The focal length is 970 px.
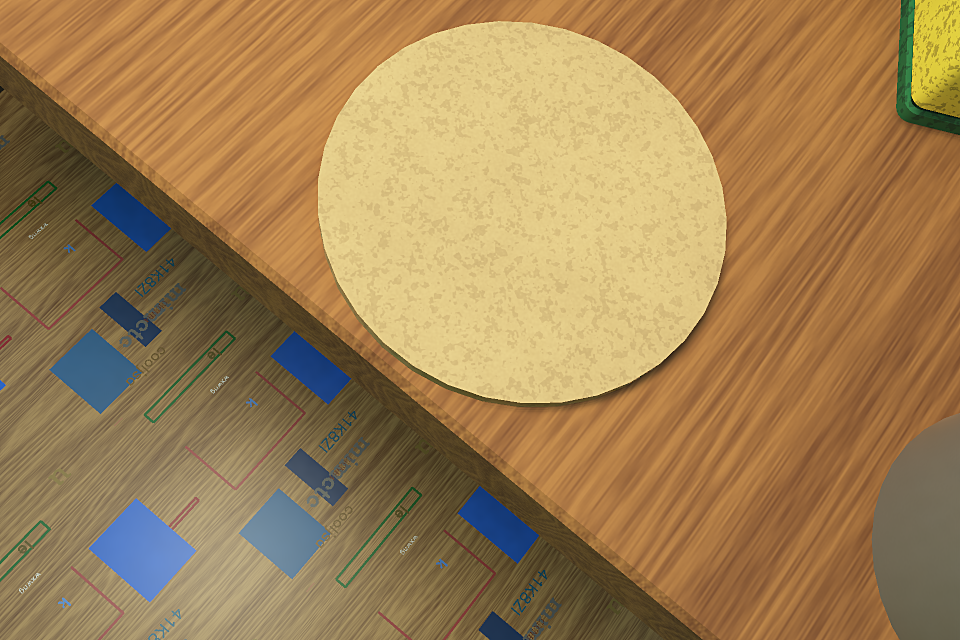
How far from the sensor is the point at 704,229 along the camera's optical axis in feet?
0.753

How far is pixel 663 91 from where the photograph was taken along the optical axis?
0.786ft

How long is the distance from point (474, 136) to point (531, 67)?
24 mm

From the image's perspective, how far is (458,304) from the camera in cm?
21.5

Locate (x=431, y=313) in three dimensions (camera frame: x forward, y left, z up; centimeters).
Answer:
(21.3, 1.1, 0.1)

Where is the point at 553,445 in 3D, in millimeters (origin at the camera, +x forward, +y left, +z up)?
(212, -16, -27)

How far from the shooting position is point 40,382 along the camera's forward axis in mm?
902

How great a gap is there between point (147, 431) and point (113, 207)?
230 millimetres

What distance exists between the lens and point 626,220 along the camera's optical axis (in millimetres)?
227

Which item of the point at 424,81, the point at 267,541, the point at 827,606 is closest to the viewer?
the point at 827,606

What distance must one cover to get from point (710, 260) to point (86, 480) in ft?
2.587

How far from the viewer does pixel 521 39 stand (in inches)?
9.37

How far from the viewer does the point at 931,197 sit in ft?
0.808

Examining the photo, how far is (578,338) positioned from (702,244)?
3.9 centimetres

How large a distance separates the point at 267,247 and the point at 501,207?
54 mm

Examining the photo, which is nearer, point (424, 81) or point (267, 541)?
point (424, 81)

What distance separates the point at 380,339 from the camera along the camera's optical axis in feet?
0.689

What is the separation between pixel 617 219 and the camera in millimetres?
227

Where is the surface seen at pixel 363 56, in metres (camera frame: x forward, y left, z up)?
(0.235, 0.028, 0.064)

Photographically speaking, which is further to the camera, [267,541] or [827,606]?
[267,541]

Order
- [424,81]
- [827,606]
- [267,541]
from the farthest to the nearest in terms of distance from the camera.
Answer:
1. [267,541]
2. [424,81]
3. [827,606]

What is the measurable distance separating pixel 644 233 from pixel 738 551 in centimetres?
7.4

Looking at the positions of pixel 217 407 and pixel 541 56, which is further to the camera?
pixel 217 407
